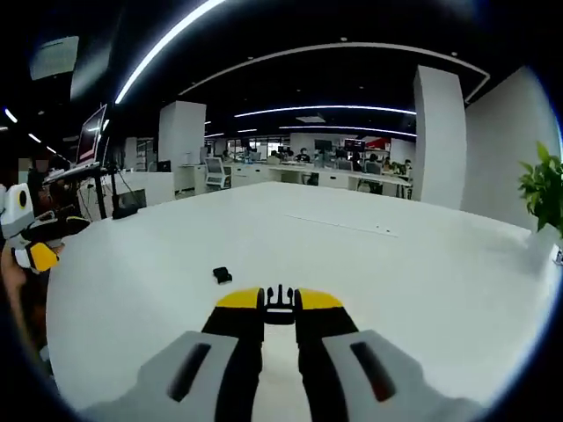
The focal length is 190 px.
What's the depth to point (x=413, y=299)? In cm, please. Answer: 17.2 centimeters
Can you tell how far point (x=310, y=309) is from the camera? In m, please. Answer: 0.084 meters
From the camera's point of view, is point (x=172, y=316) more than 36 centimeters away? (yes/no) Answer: no
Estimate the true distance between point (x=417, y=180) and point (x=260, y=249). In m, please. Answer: 3.346 meters
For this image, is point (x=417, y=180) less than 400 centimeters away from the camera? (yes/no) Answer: yes
